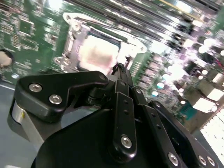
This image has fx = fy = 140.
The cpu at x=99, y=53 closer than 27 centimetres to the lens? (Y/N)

Y.

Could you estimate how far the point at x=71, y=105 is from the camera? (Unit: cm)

Maybe 9.9 centimetres.

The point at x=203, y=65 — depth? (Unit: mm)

Its depth is about 183 millimetres.

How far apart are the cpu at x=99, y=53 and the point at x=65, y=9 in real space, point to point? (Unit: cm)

roughly 6.2 centimetres

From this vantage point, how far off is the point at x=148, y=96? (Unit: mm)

The camera is 209 millimetres from the point at x=148, y=96.

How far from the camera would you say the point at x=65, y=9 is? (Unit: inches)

It's roughly 6.1 inches from the lens.

